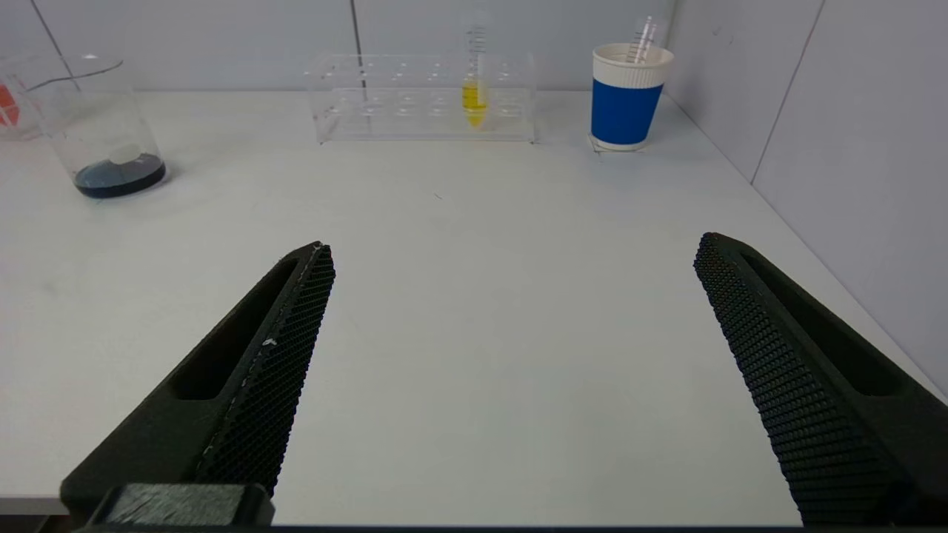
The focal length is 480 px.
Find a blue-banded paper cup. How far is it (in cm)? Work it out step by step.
Position in the image: (626, 82)
Edge pixels: (629, 150), (633, 62)
Span in pixels = sqrt((633 - 629)**2 + (150 - 62)**2) = 88 px
True span ~ 8.8 cm
Distance = focal length * true span / span in pixels = 480 * 8.8 / 88 = 48.0 cm
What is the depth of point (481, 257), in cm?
36.1
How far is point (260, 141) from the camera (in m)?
0.525
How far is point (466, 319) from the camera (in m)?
0.310
